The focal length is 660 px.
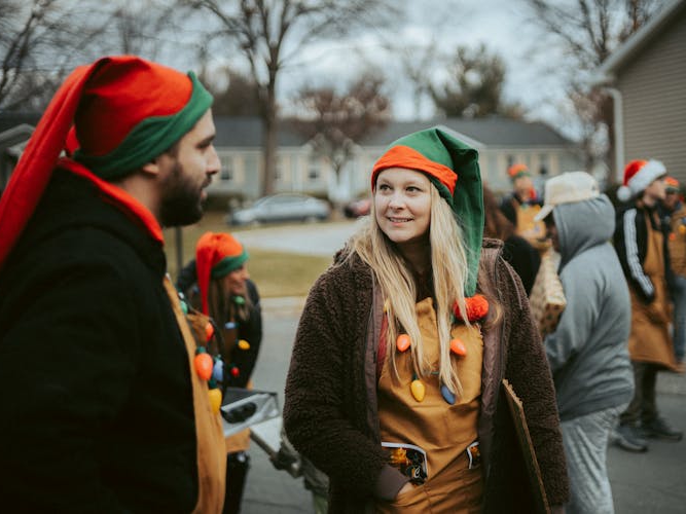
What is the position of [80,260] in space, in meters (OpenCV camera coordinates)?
(-0.54, 0.01, 1.38)

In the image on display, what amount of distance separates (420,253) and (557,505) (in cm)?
100

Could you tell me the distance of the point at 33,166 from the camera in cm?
152

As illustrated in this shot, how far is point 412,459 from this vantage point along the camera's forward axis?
2.16m

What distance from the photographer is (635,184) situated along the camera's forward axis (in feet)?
19.0

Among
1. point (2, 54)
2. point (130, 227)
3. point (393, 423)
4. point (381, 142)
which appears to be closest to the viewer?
point (130, 227)

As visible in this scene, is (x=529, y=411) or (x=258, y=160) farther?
(x=258, y=160)

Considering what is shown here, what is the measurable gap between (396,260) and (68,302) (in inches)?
50.2

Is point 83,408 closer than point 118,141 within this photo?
Yes

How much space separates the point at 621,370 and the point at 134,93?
280 centimetres

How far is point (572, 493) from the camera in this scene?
313 centimetres

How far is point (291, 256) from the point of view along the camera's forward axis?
19.3 metres

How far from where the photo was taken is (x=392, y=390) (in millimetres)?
2155

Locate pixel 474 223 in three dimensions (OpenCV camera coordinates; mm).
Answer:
(501, -127, 2508)

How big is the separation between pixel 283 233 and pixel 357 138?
2355cm

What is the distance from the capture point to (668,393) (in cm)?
671

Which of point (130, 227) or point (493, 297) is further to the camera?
point (493, 297)

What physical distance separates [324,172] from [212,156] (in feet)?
175

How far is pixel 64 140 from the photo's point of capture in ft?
5.06

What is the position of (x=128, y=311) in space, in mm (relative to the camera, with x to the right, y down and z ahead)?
(-461, 118, 1431)

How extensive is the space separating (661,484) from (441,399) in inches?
129

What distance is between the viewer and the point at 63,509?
1.31m

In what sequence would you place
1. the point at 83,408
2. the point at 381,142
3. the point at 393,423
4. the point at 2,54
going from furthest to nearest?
the point at 381,142, the point at 2,54, the point at 393,423, the point at 83,408
